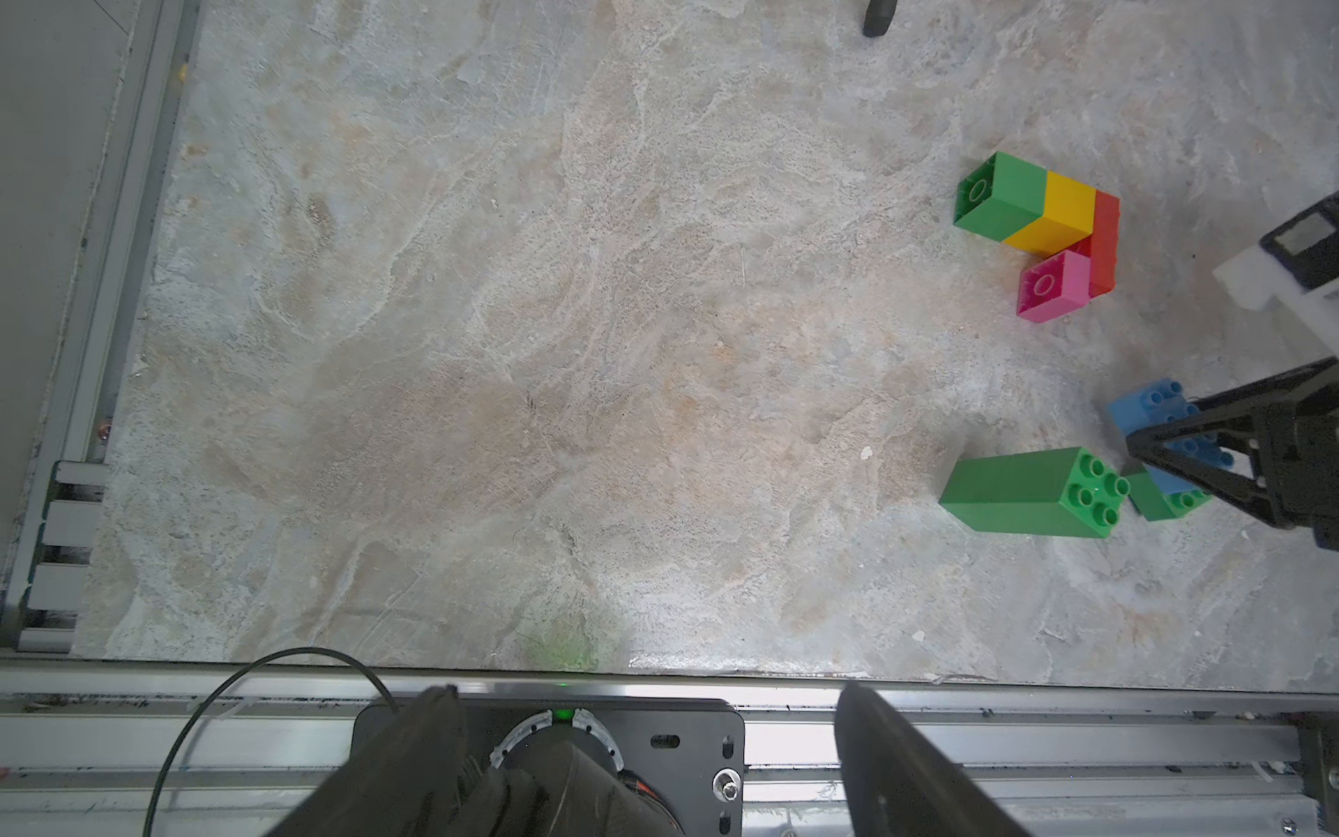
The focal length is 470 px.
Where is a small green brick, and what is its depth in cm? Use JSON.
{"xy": [1160, 507], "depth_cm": 30.6}
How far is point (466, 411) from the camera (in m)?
0.26
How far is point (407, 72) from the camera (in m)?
0.27
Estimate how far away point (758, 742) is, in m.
0.26
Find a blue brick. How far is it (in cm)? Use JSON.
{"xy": [1155, 405], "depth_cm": 30.4}
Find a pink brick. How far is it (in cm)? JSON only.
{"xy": [1053, 286], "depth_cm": 30.4}
